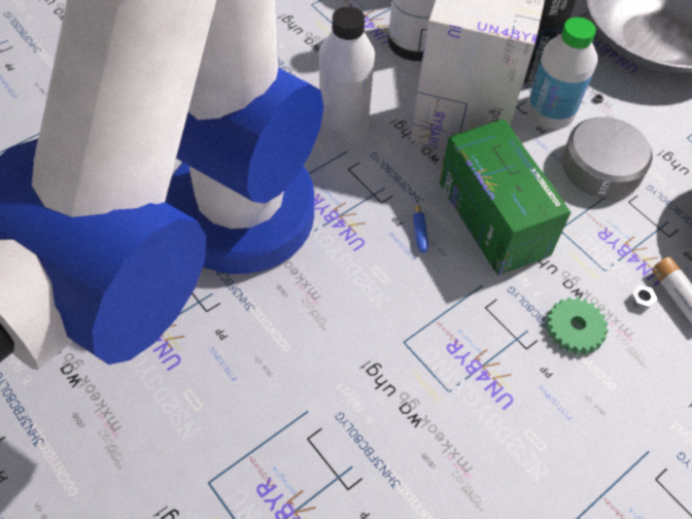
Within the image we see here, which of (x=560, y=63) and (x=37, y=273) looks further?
(x=560, y=63)

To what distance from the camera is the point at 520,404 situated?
66.9 centimetres

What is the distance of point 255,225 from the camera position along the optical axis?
717 millimetres

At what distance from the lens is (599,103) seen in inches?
34.03

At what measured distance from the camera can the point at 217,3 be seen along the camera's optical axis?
0.510 metres

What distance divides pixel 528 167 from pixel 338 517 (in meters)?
0.347

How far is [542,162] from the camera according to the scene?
81.5cm

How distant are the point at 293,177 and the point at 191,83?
20.4cm

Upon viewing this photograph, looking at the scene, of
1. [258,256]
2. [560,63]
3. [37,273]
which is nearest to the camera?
[37,273]

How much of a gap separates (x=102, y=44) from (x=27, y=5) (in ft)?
1.800

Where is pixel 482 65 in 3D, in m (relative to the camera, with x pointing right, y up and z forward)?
(0.123, 0.175, 0.716)

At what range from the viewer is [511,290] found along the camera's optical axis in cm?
72.9

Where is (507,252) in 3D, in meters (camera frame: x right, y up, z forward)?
(0.144, 0.006, 0.705)

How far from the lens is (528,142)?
0.829 metres

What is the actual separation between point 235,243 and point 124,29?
289 mm

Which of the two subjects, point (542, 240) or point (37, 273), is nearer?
point (37, 273)

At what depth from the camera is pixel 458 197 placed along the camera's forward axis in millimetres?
761
